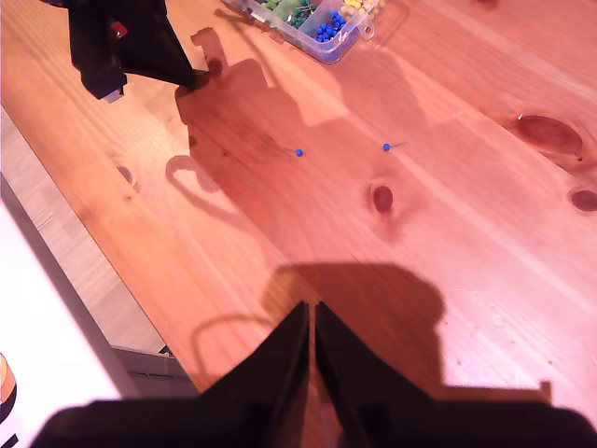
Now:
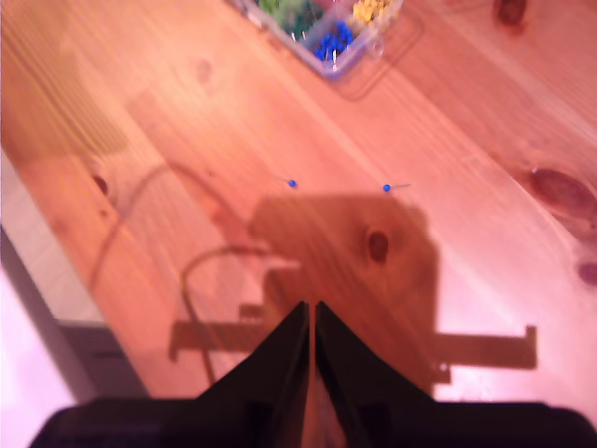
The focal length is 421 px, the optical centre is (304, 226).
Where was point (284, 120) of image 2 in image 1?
[288, 101]
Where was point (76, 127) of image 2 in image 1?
[102, 127]
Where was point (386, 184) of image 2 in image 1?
[385, 143]
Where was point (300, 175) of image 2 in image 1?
[306, 145]
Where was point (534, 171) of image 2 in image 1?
[519, 118]
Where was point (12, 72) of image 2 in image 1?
[42, 87]
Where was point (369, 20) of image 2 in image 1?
[359, 7]
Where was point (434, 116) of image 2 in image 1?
[424, 82]
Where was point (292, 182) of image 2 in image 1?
[299, 151]
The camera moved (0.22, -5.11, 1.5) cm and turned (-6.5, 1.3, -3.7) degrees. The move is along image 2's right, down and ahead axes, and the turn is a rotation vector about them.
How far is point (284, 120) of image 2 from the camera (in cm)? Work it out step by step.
In image 1: (288, 101)
Lens distortion: small
With the camera's turn undone = (288, 101) rotated by (6.5, -1.3, 3.7) degrees = (288, 46)
Disparity in y = 46 - 120 = -74 px
Pixels from centre = 46 - 226 = -180 px
Depth = (focal length · move down - pixels from centre · move ahead) / disparity = (421 · (-5.11) - (-180) · 1.5) / (-74) = (-2151.31 - (-270)) / (-74) = -1881.31 / (-74) = 25.4 cm
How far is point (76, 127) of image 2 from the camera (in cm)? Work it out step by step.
In image 1: (102, 127)
Lens distortion: small
With the camera's turn undone = (102, 127) rotated by (6.5, -1.3, 3.7) degrees = (91, 60)
Disparity in y = 60 - 127 = -67 px
Pixels from centre = 60 - 226 = -166 px
Depth = (focal length · move down - pixels from centre · move ahead) / disparity = (421 · (-5.11) - (-166) · 1.5) / (-67) = (-2151.31 - (-249)) / (-67) = -1902.31 / (-67) = 28.4 cm
